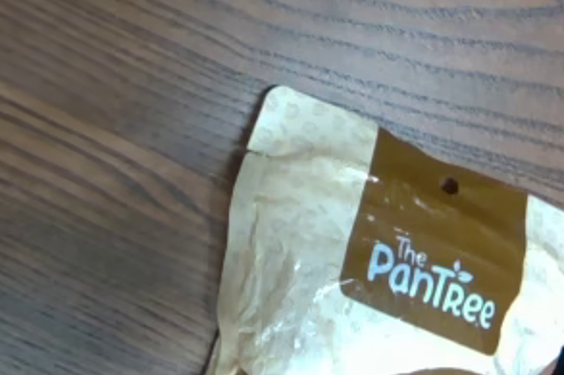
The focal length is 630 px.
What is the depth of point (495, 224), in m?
0.232
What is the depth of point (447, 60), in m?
0.242
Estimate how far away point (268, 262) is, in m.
0.210
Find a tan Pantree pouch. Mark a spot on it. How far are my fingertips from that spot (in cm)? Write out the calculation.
Where the fingertips would meet: at (233, 372), depth ≈ 9.5 cm
Tan Pantree pouch: at (412, 277), depth ≈ 21.4 cm
Forward = object depth − fingertip depth = 21.4 − 9.5 = 11.9 cm
Right of the fingertips ≈ 6.0 cm
Down from the fingertips ≈ 1.0 cm
Straight-line distance = √(forward² + right² + down²) = √(11.9² + 6.0² + 1.0²) = 13.4 cm
